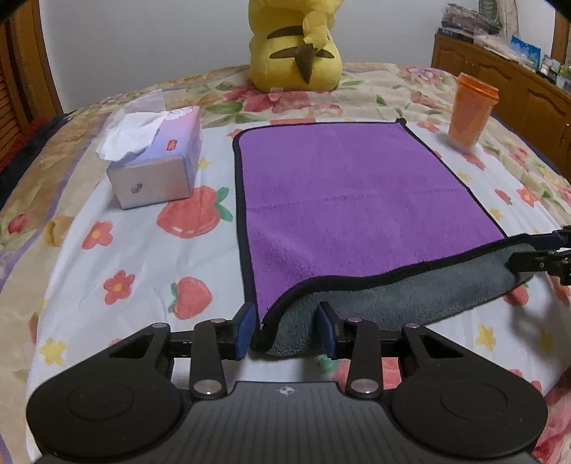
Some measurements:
farther from camera: the point at (315, 173) or the point at (457, 127)? Answer: the point at (457, 127)
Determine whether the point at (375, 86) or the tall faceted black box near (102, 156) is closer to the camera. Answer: I can't see the tall faceted black box here.
Which is closer: the point at (297, 136), the tissue box? Answer: the tissue box
What depth does the camera see the purple towel near (349, 200) at? Answer: about 26 centimeters
